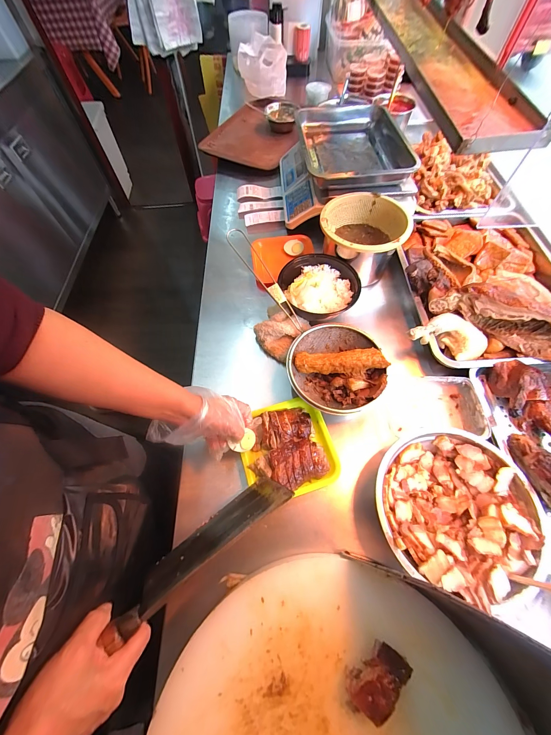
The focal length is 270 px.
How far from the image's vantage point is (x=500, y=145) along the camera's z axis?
37.6cm

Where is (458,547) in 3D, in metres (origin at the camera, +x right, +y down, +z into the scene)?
(0.241, 0.237, 0.362)

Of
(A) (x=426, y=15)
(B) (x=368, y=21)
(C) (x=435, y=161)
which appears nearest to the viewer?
(A) (x=426, y=15)

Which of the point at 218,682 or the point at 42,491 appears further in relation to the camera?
the point at 218,682

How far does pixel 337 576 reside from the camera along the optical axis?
0.362 m

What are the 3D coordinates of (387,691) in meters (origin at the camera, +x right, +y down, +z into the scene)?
(0.118, 0.340, 0.288)

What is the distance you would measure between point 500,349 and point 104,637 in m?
0.715

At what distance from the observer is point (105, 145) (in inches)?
77.84

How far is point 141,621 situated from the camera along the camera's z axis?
270 mm

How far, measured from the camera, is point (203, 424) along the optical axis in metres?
0.369

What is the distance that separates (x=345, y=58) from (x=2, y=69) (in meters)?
1.575

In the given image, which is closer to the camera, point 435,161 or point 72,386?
point 72,386

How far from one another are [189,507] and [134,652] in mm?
270

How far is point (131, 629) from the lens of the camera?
10.51 inches

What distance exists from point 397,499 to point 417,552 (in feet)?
0.233

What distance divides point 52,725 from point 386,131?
4.111 feet

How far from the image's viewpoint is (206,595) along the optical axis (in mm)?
463

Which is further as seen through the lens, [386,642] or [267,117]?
[267,117]

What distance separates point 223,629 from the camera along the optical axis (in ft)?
1.101

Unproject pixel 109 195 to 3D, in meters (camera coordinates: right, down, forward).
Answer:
(-1.218, -1.266, 2.016)

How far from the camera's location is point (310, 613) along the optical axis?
1.126 feet

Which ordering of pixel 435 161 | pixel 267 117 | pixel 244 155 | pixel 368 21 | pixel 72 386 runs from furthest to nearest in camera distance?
pixel 368 21, pixel 267 117, pixel 244 155, pixel 435 161, pixel 72 386

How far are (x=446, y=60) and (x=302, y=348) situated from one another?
593 mm
